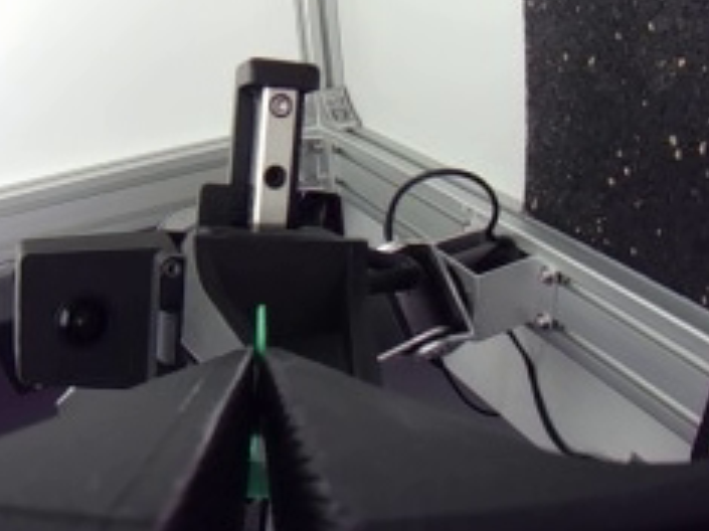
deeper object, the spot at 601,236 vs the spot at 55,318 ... The spot at 601,236.
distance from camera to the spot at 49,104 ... 695 mm.
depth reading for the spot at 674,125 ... 378 mm.
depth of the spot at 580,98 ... 445 mm.
